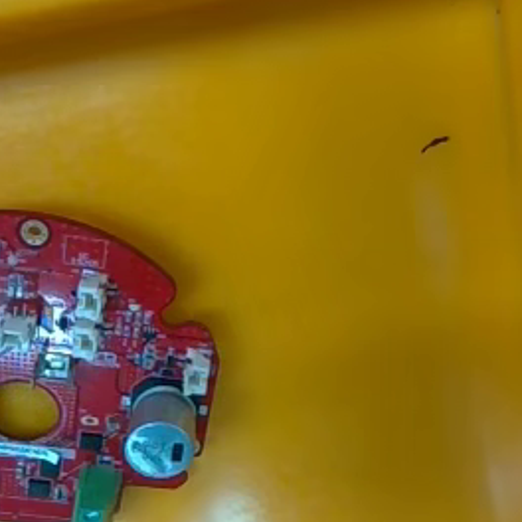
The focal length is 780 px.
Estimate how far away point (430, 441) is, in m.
0.216
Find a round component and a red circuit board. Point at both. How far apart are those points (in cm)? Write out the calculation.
Round component: at (163, 430), depth ≈ 18.0 cm
Red circuit board: at (84, 319), depth ≈ 18.4 cm
Gap across the image ≈ 3.2 cm
Depth gap = 18.4 - 18.0 = 0.4 cm
Distance = √(gap across the image² + depth gap²) = √(3.2² + 0.4²) = 3.2 cm
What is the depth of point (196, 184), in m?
0.190
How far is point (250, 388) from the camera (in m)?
0.206
